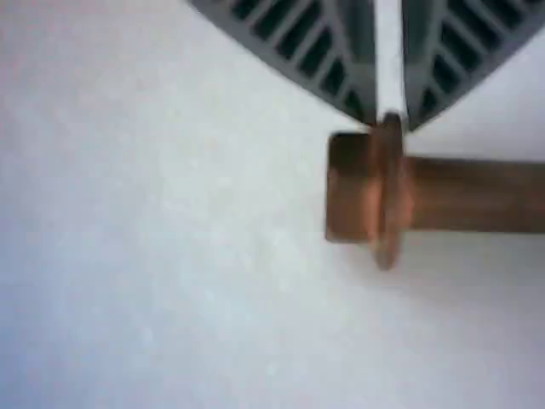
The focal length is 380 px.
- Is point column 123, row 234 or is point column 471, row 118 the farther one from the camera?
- point column 123, row 234
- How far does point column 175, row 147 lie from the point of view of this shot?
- 15.0 centimetres
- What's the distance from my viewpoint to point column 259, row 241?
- 16.5 centimetres
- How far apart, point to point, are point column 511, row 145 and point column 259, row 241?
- 10.3 centimetres
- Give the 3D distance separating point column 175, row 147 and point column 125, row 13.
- 4.8 centimetres
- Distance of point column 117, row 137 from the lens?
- 14.9 centimetres
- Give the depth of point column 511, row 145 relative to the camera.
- 14.1 centimetres
